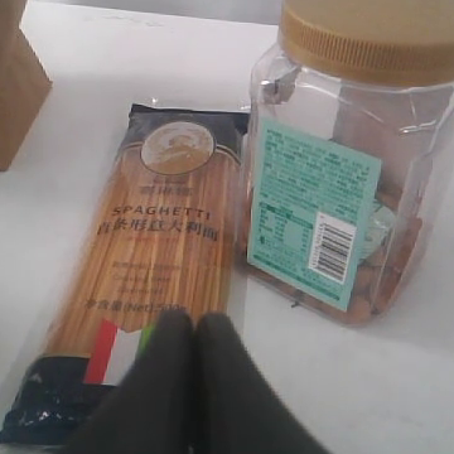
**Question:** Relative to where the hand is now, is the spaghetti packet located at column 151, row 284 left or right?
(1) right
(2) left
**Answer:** (2)

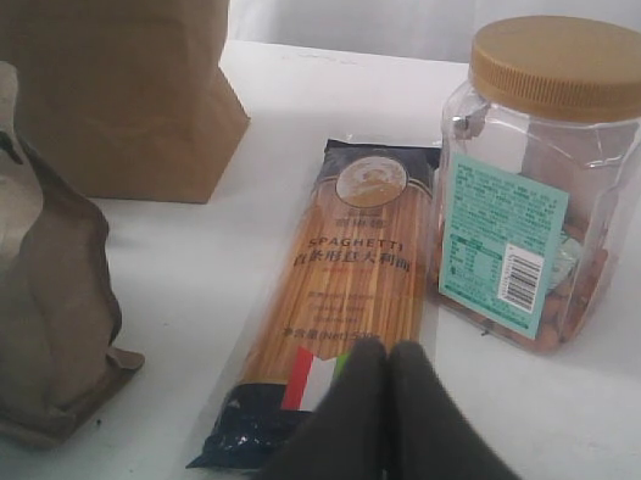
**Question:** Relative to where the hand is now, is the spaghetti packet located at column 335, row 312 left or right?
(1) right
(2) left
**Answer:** (2)

